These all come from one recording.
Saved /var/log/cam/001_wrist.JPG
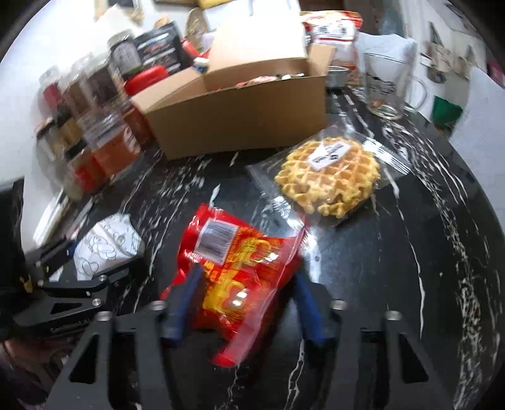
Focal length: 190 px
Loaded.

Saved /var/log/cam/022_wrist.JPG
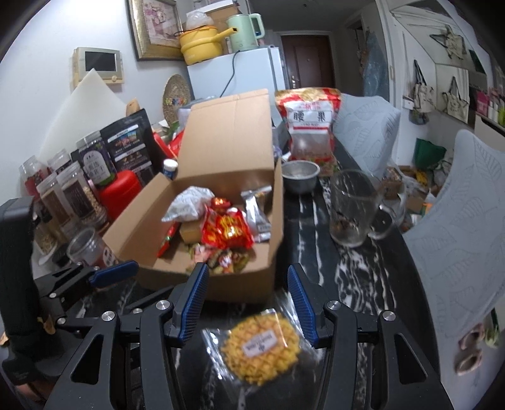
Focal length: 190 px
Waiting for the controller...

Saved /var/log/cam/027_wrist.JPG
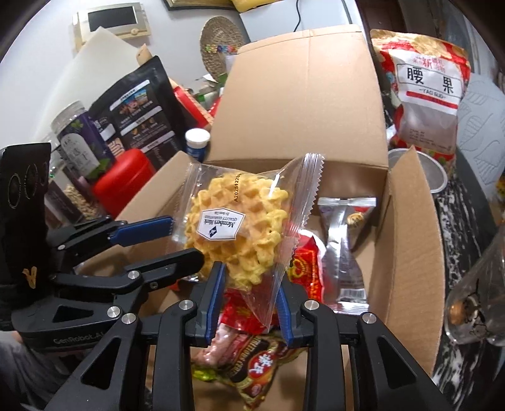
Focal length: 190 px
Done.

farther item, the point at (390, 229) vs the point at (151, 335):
point at (390, 229)
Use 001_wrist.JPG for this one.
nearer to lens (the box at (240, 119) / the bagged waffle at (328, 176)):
bagged waffle
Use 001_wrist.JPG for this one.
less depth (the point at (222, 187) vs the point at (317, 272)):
point at (317, 272)
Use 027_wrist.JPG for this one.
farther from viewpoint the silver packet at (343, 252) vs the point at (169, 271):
silver packet at (343, 252)
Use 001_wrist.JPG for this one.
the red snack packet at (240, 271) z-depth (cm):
11
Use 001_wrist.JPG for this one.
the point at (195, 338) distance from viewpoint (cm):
11
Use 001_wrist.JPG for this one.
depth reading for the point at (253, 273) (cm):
11
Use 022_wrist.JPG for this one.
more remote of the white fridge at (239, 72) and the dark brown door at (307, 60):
dark brown door
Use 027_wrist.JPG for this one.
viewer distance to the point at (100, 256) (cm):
16
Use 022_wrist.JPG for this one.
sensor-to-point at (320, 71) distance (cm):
269
